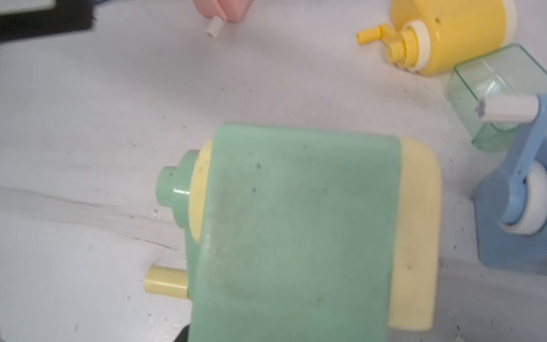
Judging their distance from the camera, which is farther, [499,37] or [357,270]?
[499,37]

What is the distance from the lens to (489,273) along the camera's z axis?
182mm

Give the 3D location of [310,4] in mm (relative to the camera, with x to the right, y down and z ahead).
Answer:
(38, -160, 299)

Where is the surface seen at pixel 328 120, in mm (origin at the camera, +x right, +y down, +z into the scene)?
(46, -40, 244)

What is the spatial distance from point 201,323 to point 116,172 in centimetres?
22.4

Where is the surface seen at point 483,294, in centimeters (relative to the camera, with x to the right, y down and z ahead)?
(13.3, 7.3, 17.9)

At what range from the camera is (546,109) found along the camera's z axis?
4.63 inches

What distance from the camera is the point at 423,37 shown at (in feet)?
0.699

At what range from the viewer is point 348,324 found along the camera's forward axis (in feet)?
0.230

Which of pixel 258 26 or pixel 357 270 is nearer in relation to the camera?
pixel 357 270

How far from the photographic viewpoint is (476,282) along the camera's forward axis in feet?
0.596

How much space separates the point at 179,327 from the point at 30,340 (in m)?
0.117

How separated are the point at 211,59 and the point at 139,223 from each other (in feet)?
0.530

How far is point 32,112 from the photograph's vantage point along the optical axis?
0.305 meters

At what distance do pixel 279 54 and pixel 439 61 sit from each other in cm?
13.8

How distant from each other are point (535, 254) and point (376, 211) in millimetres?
122

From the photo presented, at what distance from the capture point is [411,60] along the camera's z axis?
0.224 meters

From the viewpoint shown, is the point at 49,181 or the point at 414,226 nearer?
the point at 414,226

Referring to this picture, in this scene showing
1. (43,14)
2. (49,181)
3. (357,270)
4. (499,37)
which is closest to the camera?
(357,270)

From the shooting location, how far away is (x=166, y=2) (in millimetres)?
337

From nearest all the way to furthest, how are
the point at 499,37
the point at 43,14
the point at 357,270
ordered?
the point at 357,270 → the point at 43,14 → the point at 499,37

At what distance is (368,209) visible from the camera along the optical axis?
0.072 m

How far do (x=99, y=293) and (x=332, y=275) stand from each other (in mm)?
219
